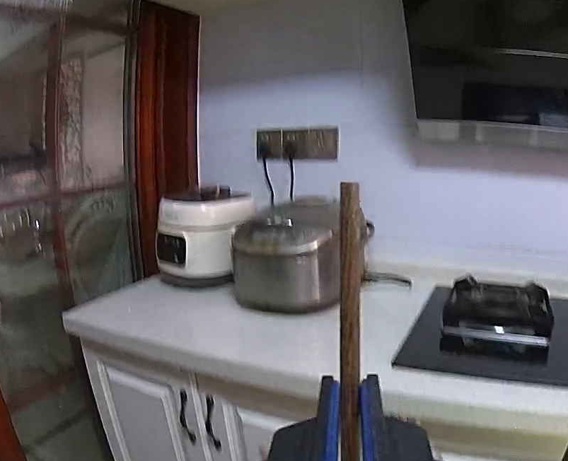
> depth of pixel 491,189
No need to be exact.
Looks like 101 cm.
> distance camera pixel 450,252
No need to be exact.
Pixel 450,252 sits about 109 cm away.
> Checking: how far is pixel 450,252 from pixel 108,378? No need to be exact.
approx 92 cm
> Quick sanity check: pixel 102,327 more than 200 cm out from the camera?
no
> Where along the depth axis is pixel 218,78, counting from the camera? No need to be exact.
Looks like 134 cm.
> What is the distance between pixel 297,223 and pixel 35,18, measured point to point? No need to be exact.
That's roughly 91 cm.
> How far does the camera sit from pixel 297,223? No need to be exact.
Roughly 91 cm.
